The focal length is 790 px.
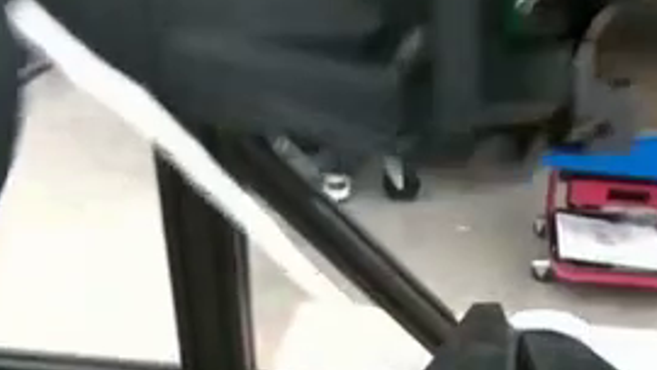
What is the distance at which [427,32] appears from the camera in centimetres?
10.4

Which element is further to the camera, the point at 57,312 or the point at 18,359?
the point at 57,312

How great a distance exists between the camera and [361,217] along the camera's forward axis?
2310mm

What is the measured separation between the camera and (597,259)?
1.869m

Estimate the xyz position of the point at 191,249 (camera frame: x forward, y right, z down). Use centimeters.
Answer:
(42.8, -7.0, 3.4)

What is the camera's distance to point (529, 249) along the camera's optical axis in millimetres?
2123

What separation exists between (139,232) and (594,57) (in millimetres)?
2232

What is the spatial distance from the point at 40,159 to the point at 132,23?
275.6 cm

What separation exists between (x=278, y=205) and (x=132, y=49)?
304mm

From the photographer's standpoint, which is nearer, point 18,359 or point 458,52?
point 458,52

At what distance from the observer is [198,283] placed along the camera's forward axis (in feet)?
1.433

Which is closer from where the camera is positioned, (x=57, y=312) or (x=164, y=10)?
(x=164, y=10)

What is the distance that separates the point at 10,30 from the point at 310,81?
3.8cm

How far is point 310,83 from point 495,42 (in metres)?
0.026

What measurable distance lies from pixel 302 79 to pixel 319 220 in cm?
30.4

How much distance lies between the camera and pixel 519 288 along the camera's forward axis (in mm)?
1957

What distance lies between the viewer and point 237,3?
111mm

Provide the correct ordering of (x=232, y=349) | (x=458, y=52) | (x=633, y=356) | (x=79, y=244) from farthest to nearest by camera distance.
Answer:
1. (x=79, y=244)
2. (x=633, y=356)
3. (x=232, y=349)
4. (x=458, y=52)

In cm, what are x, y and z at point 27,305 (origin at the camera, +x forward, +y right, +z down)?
(197.3, -70.3, 28.8)

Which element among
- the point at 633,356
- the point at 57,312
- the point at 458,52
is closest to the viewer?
the point at 458,52

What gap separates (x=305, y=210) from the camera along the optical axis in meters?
0.411

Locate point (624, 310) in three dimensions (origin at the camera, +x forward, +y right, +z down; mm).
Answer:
(1851, 727, 308)

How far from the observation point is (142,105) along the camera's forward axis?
0.113m
